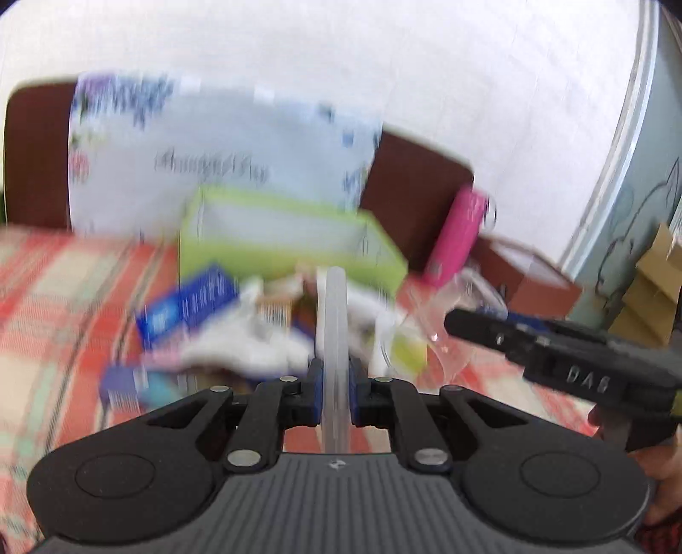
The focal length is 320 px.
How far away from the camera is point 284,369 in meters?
0.228

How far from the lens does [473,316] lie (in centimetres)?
15.2

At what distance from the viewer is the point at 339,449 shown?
0.376 feet

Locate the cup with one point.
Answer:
[440, 314]

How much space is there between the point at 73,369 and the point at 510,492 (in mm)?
340

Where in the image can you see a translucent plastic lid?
(336,324)

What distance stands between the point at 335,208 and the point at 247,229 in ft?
0.476

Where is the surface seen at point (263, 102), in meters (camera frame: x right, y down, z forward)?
(-0.102, -0.258, 0.378)

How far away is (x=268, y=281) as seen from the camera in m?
0.359

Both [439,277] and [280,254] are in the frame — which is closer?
[280,254]

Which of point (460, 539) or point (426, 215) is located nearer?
point (460, 539)

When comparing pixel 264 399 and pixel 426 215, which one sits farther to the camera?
pixel 426 215

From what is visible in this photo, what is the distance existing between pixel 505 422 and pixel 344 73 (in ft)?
1.596

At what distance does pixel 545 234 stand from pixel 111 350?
91.9 centimetres

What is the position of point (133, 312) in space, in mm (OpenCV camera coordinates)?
(-232, 27, 308)

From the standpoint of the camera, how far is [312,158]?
44.4 centimetres

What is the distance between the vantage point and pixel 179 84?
0.329 meters

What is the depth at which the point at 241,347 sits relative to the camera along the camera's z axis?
0.219 metres

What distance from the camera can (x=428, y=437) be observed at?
0.218 ft
